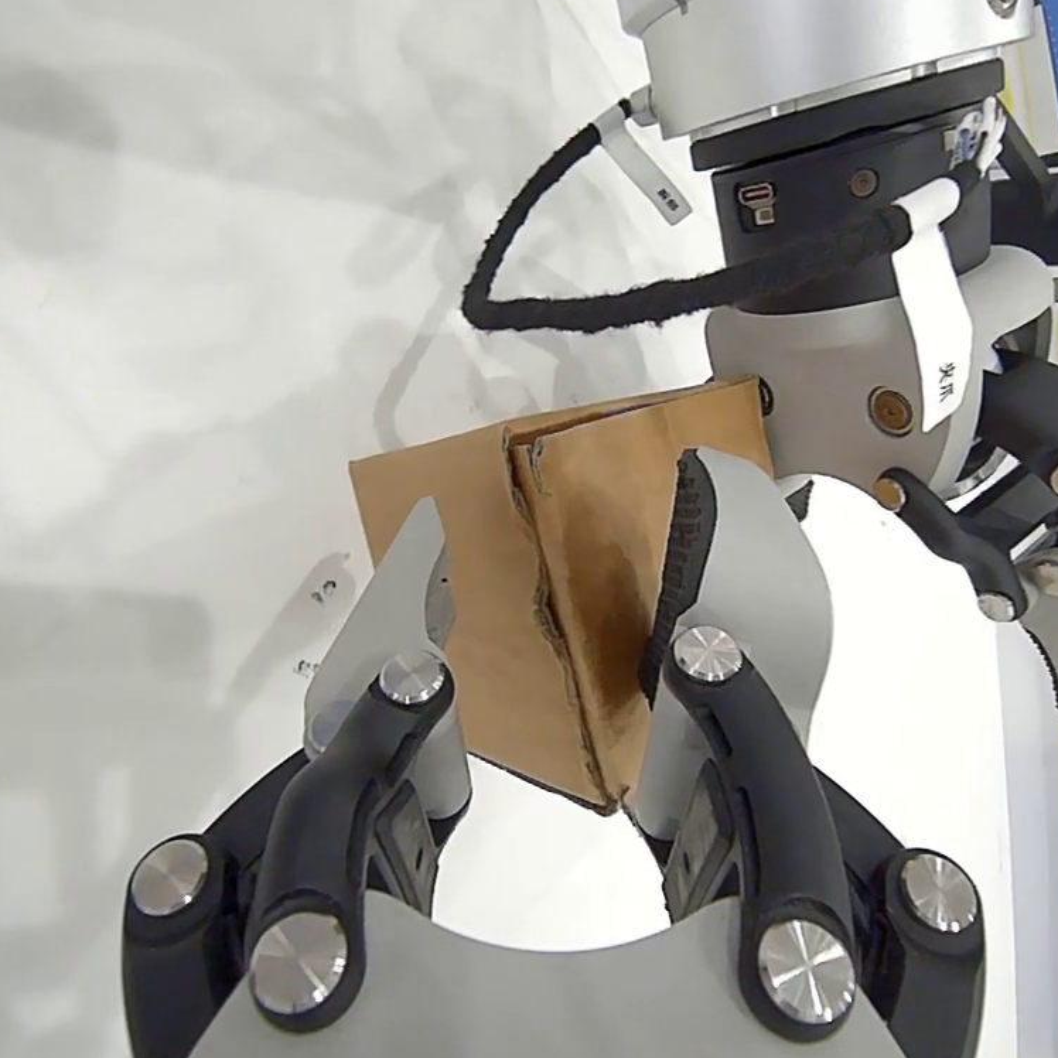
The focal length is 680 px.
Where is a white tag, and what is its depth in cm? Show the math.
Pixel: (611, 123)
Endpoints: (603, 115), (680, 221)
Apparent size = sqrt((680 - 603)**2 + (221 - 115)**2) = 131 px
Real size ~ 3.6 cm
Depth = focal length * real size / apparent size = 680 * 3.6 / 131 = 18.7 cm
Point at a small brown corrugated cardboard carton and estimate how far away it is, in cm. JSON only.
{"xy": [555, 507], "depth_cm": 12.6}
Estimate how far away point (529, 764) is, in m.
0.152
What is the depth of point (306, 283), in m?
0.181
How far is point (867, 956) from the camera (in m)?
0.066
